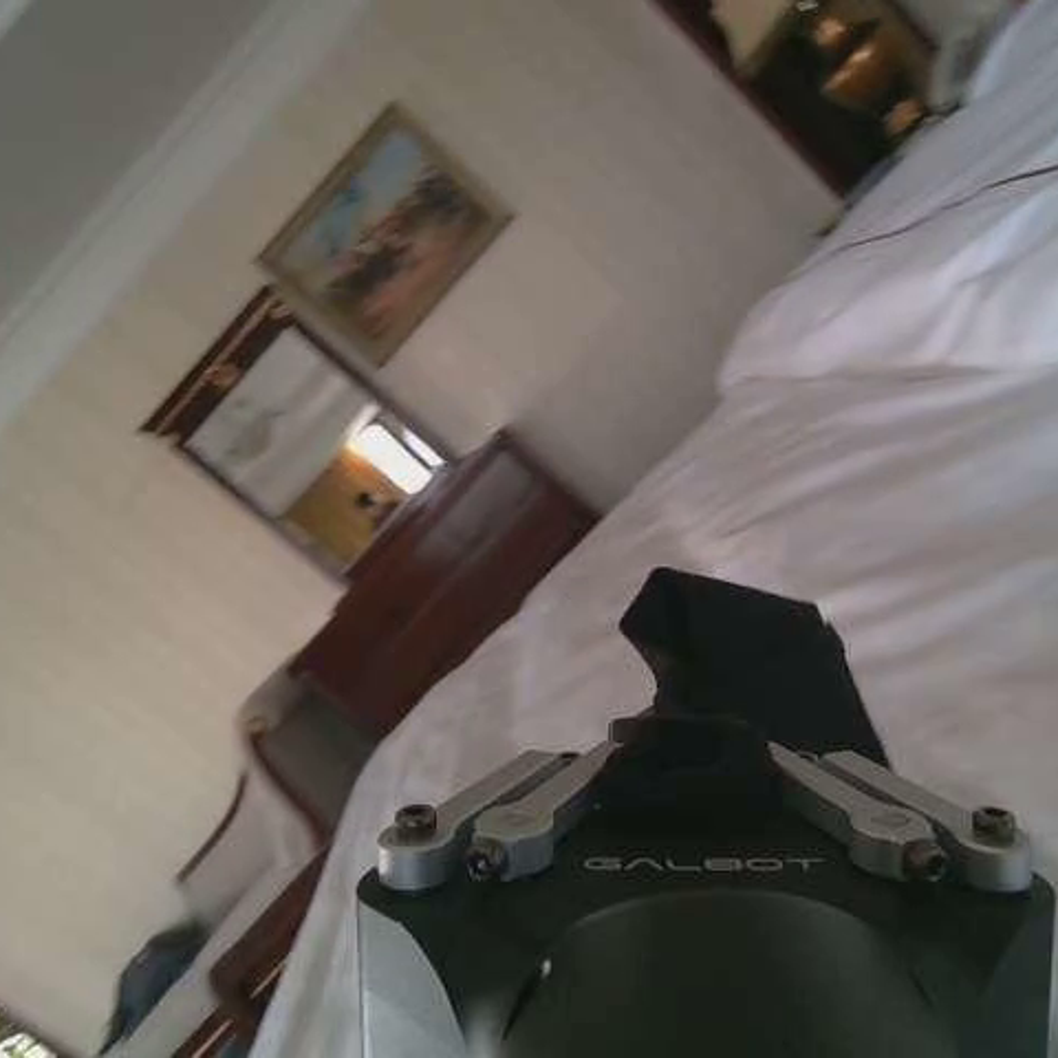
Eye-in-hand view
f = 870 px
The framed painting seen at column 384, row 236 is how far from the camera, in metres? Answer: About 3.35 m
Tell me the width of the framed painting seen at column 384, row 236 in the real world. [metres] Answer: About 0.81 m
